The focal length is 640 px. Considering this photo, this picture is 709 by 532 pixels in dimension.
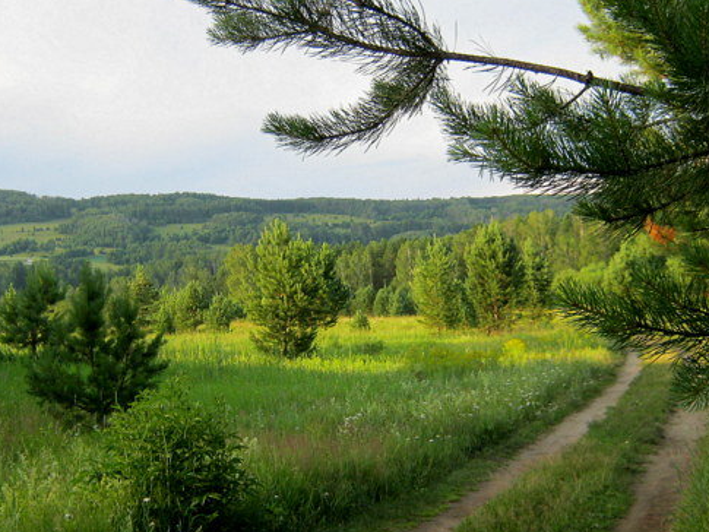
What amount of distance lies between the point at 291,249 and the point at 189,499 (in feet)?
68.5

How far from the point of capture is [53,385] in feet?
29.2

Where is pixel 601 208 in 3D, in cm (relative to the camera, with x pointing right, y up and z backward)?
(78, 18, -204)

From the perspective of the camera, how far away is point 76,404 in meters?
9.04

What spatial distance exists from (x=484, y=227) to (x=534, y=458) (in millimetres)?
39413

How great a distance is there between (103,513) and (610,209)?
198 inches

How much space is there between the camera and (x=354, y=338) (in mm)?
35537

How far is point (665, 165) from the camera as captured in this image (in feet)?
6.26

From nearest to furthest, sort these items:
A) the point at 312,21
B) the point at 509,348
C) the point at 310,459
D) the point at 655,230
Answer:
the point at 312,21 → the point at 655,230 → the point at 310,459 → the point at 509,348

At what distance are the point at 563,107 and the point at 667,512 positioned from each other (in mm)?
6287

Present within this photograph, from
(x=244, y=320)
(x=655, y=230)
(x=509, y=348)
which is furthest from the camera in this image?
(x=244, y=320)

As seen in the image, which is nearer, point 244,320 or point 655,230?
point 655,230

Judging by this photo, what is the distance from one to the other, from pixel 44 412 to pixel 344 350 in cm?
1927

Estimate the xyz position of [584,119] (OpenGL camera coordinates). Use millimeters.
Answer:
(668, 426, -1897)

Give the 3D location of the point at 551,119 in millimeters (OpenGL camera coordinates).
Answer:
(648, 482, -2141)

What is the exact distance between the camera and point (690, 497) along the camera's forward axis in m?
6.51

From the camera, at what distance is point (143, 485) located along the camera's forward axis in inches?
224

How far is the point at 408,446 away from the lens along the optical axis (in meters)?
9.22

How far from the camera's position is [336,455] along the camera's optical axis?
822cm

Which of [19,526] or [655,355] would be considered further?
[19,526]

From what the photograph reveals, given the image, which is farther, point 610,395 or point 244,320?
point 244,320

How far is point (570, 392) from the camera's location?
642 inches

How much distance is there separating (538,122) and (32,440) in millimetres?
8467
